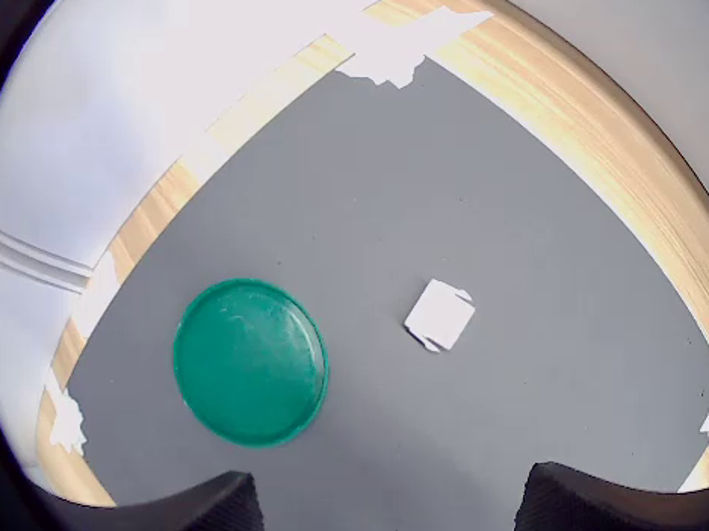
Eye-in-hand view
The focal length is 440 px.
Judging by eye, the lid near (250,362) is two hundred four millimetres from the camera.
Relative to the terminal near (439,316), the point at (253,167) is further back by thirty-seven millimetres.
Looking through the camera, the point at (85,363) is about two hundred eighteen millimetres away.
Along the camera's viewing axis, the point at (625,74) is two hundred six millimetres out.
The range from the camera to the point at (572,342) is one hundred ninety-two millimetres.
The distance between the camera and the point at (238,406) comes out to one hundred ninety-nine millimetres.
